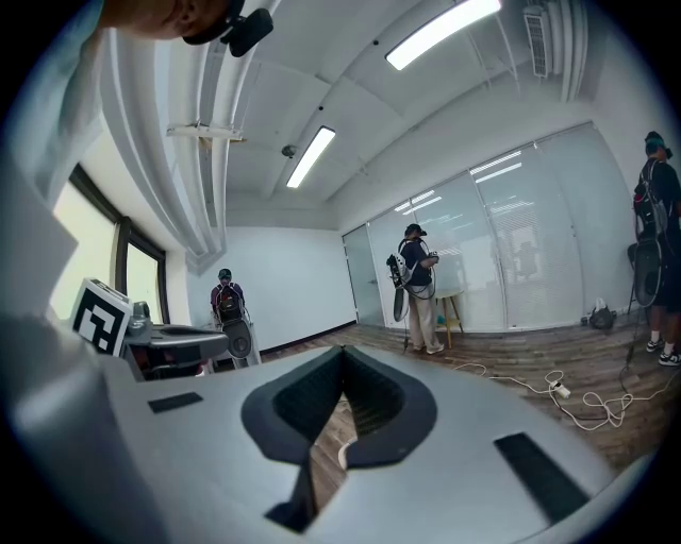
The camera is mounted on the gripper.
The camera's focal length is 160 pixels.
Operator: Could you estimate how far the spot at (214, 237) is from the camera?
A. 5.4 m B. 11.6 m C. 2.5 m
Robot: C
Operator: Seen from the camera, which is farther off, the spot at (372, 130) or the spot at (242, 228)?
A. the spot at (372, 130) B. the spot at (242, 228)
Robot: B
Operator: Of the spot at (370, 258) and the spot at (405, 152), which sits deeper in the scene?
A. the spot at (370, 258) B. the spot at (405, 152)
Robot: A
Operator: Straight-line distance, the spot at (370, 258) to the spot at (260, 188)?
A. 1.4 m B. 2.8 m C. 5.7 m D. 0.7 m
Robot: B
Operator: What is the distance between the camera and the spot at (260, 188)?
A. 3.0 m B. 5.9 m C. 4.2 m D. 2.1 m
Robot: A
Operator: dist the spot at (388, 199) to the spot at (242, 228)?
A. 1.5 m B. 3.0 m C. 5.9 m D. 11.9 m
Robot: B
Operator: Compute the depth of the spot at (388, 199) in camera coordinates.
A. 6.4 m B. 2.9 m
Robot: B
